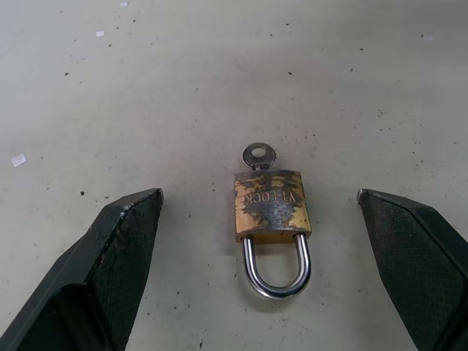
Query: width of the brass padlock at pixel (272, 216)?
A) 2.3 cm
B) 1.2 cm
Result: A)
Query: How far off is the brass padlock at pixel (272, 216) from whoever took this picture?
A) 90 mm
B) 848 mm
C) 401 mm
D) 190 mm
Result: A)
